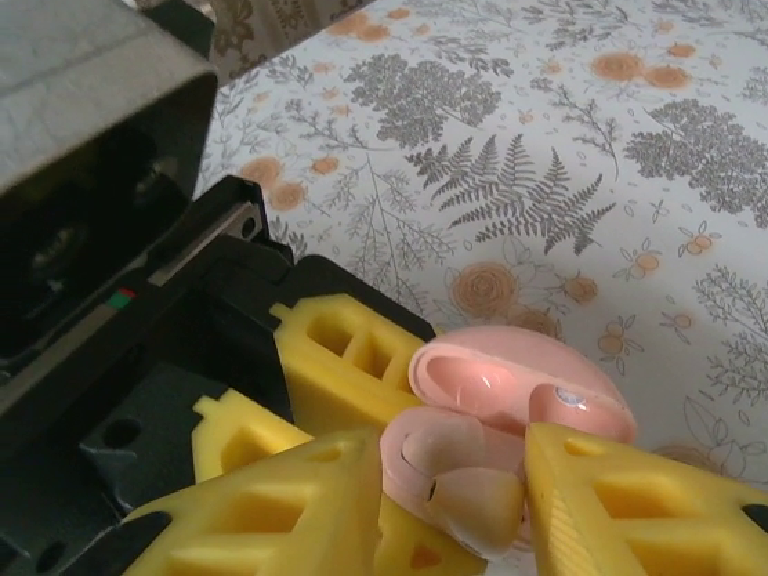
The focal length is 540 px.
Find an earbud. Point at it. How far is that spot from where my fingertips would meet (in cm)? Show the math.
Where the fingertips would meet: at (452, 449), depth: about 9.3 cm
Earbud: at (477, 503), depth: about 9.9 cm
Ahead = object depth - fingertip depth = 9.9 - 9.3 = 0.6 cm
Right of the fingertips: about 0.5 cm
Down from the fingertips: about 1.2 cm
Total distance = sqrt(ahead^2 + right^2 + down^2) = sqrt(0.6^2 + 0.5^2 + 1.2^2) = 1.4 cm
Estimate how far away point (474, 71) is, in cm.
47.2
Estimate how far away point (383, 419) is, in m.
0.118
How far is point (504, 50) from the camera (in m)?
0.484
